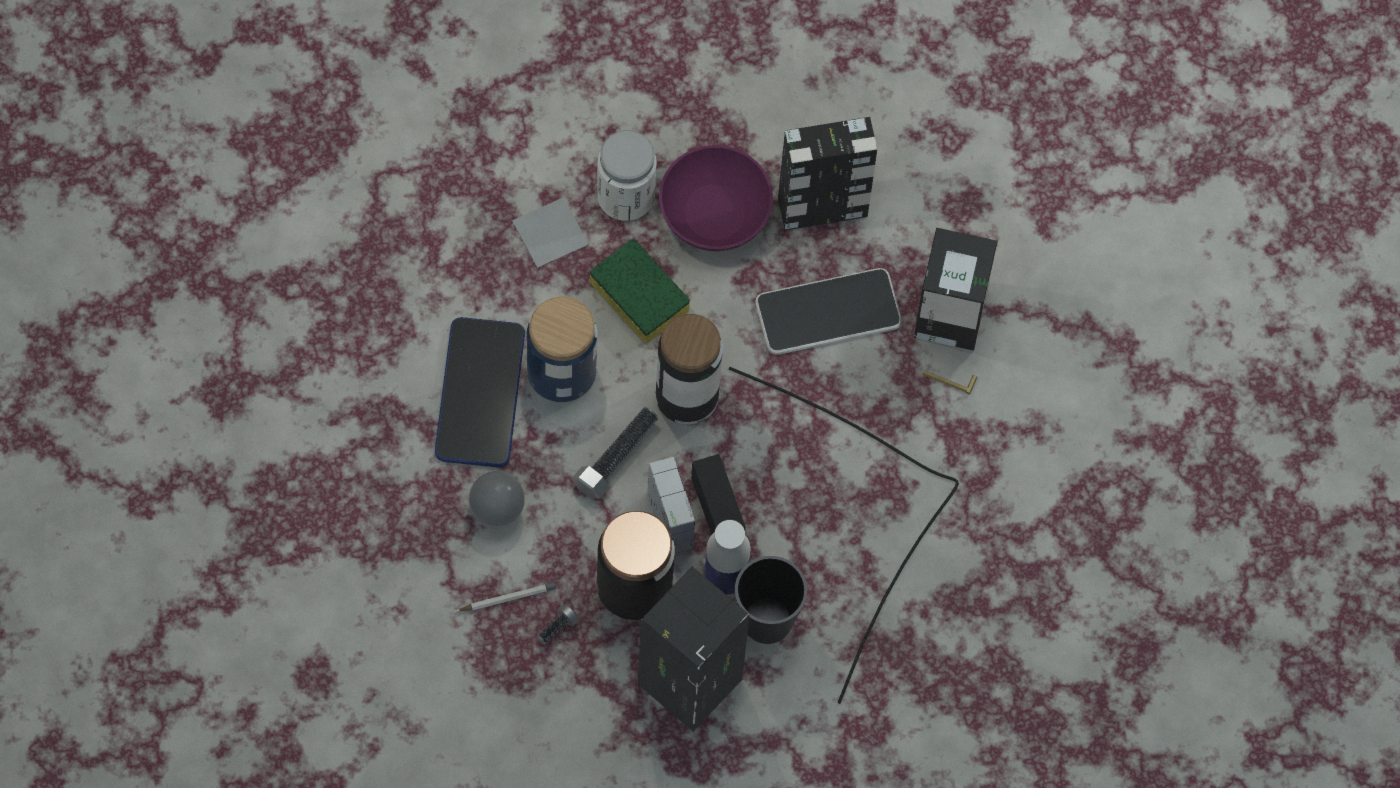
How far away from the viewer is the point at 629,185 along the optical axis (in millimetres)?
5220

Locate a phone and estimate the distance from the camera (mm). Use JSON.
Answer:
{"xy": [480, 392], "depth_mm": 5215}

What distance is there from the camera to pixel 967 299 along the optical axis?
5142 millimetres

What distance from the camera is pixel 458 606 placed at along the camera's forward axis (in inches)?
202.21

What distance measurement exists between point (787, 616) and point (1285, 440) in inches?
21.60

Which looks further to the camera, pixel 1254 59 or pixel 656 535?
pixel 1254 59

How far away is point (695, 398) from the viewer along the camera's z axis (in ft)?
16.89

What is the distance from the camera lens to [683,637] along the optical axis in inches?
193.86

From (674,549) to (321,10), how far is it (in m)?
0.75

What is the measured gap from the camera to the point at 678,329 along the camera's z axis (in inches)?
200.54

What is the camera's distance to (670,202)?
5.29m

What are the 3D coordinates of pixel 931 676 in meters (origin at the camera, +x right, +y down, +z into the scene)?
(0.232, 0.283, 5.123)

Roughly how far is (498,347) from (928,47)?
570 millimetres

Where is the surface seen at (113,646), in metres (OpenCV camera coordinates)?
(-0.587, 0.253, 5.110)

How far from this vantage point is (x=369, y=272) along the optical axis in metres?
5.27

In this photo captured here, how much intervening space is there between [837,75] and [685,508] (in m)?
0.55
